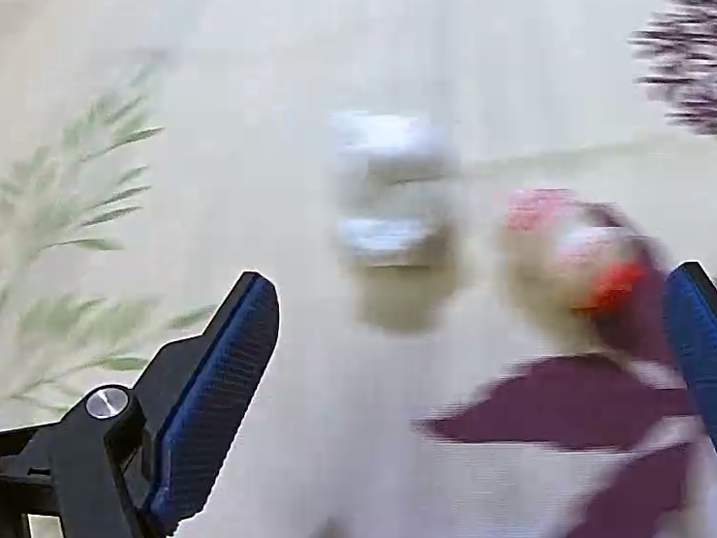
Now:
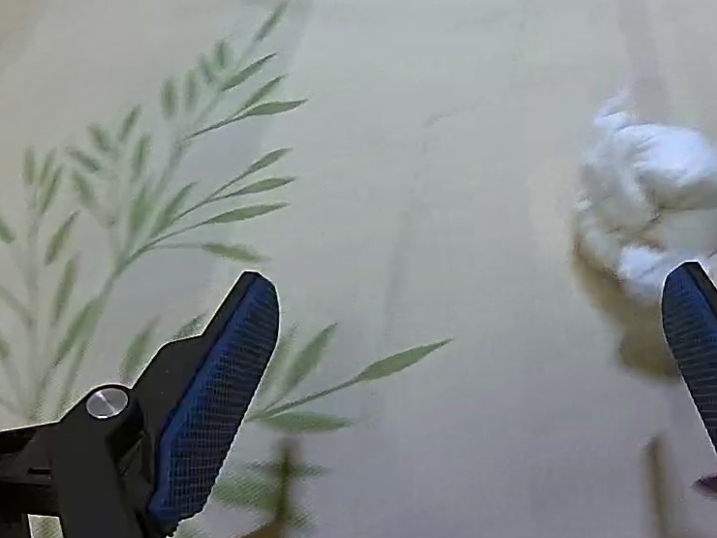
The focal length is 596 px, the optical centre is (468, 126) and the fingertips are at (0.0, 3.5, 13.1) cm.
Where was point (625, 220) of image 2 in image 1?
[345, 195]
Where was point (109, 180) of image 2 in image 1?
[25, 200]
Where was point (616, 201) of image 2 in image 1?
[344, 180]
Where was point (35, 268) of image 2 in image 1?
out of view
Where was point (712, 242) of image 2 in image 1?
[433, 211]
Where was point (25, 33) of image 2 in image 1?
out of view
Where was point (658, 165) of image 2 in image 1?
[367, 146]
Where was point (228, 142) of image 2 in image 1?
[106, 164]
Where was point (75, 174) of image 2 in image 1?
[1, 199]
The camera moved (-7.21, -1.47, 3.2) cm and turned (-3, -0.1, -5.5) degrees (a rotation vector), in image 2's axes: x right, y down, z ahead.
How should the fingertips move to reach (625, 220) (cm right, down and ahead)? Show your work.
Same point in image 1: (345, 195)
Lens distortion: small
With the camera's turn undone = (345, 195) rotated by (3, 0.1, 5.5) degrees = (342, 152)
Disparity in x = 342 - 625 = -283 px
Pixels from centre = 342 - 468 = -126 px
Depth = (focal length * move right - pixels from centre * move ahead) / disparity = (596 * (-7.21) - (-126) * 3.2) / (-283) = (-4297.16 - (-403.2)) / (-283) = -3893.96 / (-283) = 13.8 cm
Right of the camera ~ 3.8 cm
Down from the camera ~ 2.3 cm
Offset = (right, down, depth) - fingertips = (3.8, 2.3, 13.8) - (0.0, 3.5, 13.1) = (3.8, -1.2, 0.7) cm
Would closing now pinch that exact spot? maybe
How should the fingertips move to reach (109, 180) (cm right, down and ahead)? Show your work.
Same point in image 1: (25, 200)
Lens distortion: too large to triangulate
Depth ~ 16.7 cm
Right of the camera ~ -11.6 cm
Down from the camera ~ 1.8 cm
Offset = (right, down, depth) - fingertips = (-11.6, 1.8, 16.7) - (0.0, 3.5, 13.1) = (-11.6, -1.7, 3.6) cm
Would closing now pinch that exact spot? no
